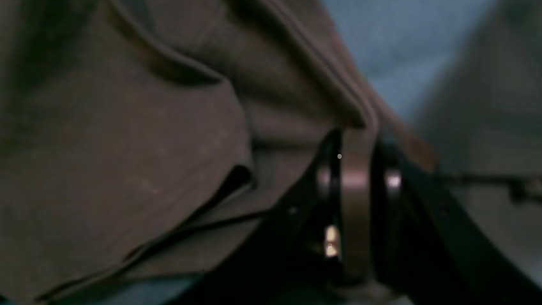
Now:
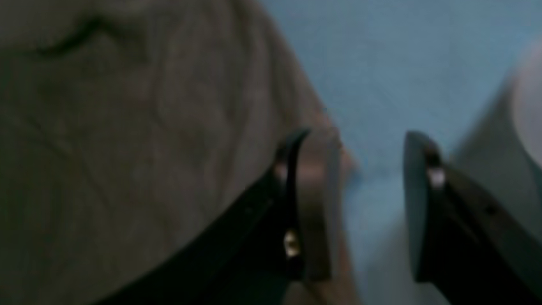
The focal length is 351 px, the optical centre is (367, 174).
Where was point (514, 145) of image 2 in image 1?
out of view
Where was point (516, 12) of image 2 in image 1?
out of view
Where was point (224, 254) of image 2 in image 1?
on the gripper
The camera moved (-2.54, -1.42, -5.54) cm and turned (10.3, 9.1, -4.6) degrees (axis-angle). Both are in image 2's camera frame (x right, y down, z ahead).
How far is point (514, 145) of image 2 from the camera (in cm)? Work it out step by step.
Same point in image 1: out of view, so can't triangulate
Depth by eye ≈ 18.4 cm
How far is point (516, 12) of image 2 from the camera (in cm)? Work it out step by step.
Same point in image 1: out of view, so can't triangulate
Depth by eye ≈ 18.8 cm
